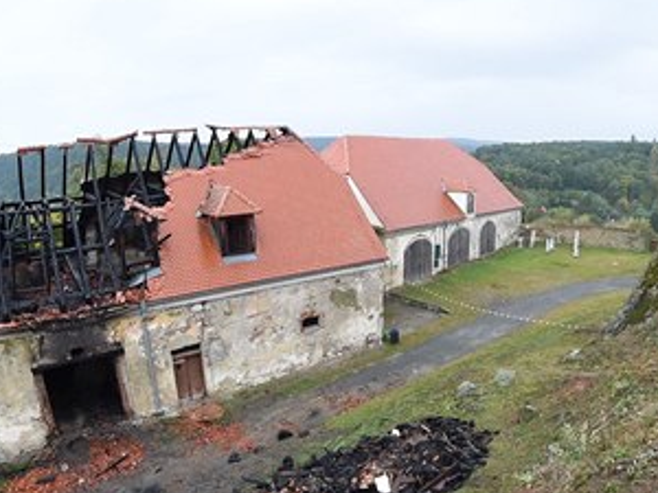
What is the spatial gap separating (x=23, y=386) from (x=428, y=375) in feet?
48.2

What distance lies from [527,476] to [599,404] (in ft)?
12.7

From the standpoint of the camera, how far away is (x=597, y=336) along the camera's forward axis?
25.0 m

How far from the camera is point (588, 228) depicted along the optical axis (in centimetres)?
5965

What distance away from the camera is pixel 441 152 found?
58338mm

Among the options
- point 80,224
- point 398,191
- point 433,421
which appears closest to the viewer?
point 433,421

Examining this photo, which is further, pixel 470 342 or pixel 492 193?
pixel 492 193

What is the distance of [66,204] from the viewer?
88.9 feet

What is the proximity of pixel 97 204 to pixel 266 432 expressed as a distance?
34.5 feet

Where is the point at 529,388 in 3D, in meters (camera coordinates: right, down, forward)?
(6.50, 4.63, 21.67)

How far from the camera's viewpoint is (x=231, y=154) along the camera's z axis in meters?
34.3

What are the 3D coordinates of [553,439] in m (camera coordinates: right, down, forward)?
(5.75, 4.94, 17.03)

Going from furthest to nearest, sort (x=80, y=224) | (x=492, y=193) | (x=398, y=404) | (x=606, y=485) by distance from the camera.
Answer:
(x=492, y=193) → (x=80, y=224) → (x=398, y=404) → (x=606, y=485)

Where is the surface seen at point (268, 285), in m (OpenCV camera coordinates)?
(-2.35, 1.64, 29.13)

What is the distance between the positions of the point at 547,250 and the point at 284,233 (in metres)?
33.6

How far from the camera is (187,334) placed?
1095 inches

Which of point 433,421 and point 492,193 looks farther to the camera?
point 492,193

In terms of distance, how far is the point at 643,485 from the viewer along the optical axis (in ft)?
36.2

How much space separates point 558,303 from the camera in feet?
132

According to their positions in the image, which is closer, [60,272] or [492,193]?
[60,272]

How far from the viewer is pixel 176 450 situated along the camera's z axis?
24.9m

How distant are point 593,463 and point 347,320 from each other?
19108 millimetres

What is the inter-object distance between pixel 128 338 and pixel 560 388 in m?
15.8
